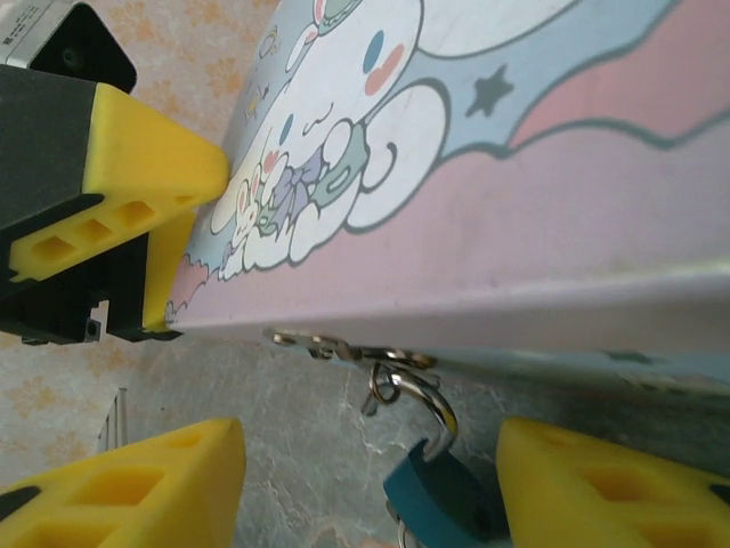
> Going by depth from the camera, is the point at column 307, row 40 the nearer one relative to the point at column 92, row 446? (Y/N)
Y.
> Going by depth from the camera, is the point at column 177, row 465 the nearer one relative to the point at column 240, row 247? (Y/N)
Y.
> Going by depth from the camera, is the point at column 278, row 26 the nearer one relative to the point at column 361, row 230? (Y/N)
N.
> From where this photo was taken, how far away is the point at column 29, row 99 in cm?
11.8 cm.
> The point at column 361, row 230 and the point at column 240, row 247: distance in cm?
5.2 cm.
